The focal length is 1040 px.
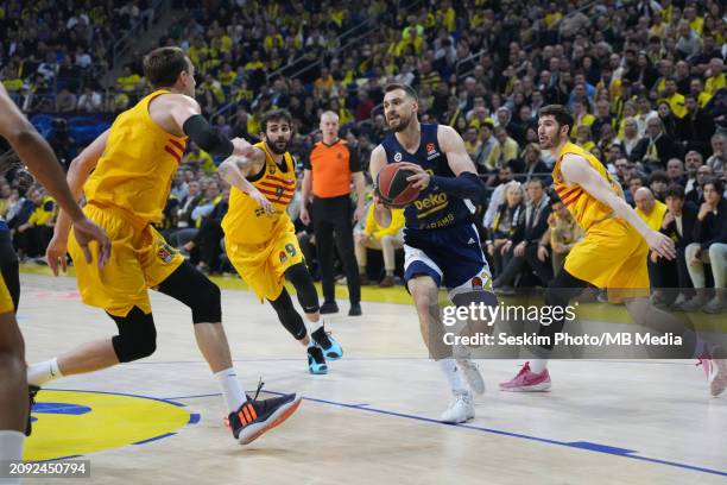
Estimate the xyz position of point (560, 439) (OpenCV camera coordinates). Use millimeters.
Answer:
(1002, 1002, 5309)

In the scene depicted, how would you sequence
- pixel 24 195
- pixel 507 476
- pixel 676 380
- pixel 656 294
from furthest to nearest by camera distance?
pixel 24 195, pixel 656 294, pixel 676 380, pixel 507 476

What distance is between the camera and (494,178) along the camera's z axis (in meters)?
14.1

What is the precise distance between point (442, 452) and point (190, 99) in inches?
83.1

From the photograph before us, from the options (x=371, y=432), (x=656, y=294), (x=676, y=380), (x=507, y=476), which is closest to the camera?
(x=507, y=476)

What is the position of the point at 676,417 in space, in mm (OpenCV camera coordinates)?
(1771, 991, 5895)

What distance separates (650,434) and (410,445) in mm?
1285

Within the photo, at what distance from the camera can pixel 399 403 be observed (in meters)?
6.33

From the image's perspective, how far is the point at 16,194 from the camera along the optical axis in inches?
796

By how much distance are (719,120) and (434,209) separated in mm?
7904

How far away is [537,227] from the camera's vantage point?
11.9 meters

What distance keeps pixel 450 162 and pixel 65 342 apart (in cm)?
448

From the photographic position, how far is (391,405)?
6.25m

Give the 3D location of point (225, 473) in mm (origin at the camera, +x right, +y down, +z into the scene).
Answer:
(-614, 1026, 4625)

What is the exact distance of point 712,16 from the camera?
1506cm

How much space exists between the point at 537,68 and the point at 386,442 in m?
12.3

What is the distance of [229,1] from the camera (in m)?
27.3

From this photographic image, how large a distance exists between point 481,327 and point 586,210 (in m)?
1.33

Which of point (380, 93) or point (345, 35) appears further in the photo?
point (345, 35)

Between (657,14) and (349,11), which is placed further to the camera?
(349,11)

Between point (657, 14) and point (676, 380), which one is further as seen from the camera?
point (657, 14)

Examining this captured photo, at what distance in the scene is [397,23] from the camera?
21.9 metres

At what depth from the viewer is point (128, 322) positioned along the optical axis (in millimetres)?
5180
